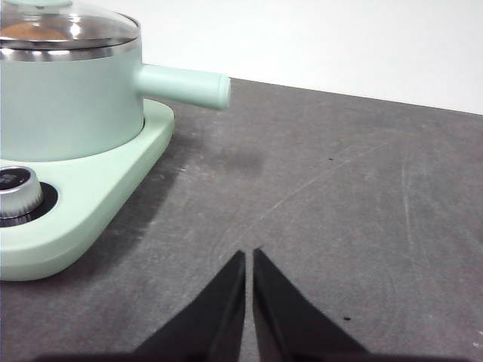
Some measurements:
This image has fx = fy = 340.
1. If a finger tracing straight across the picture must touch the mint-green small steamer seen at x=78, y=124 before the pot handle seen at x=198, y=88, does it start from the right or left?
Left.
2. Which side of the pot handle seen at x=198, y=88 needs a block so the mint-green small steamer seen at x=78, y=124 can't slide sideways into it, right or left, from the camera's view?
Left.
